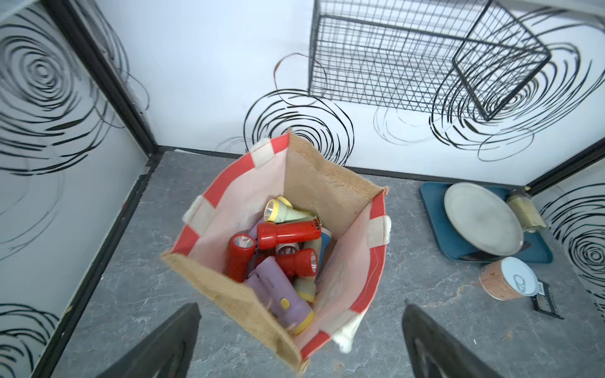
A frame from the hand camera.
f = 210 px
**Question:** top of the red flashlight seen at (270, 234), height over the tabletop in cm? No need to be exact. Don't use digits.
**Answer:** twelve centimetres

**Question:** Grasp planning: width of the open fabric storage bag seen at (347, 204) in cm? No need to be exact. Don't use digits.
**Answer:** twenty-four centimetres

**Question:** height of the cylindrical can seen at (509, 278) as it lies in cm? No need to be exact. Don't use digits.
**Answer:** six centimetres

